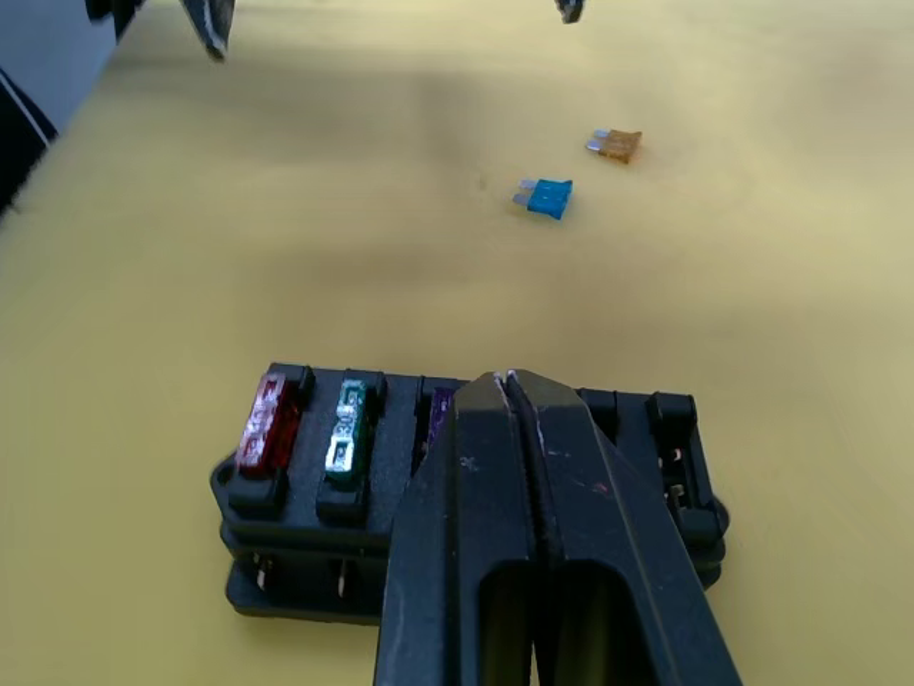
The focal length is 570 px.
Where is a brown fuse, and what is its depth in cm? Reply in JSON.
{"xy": [616, 145], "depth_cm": 21.4}
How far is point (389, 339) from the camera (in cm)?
15.6
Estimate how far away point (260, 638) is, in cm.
11.3
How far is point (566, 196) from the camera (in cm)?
19.2
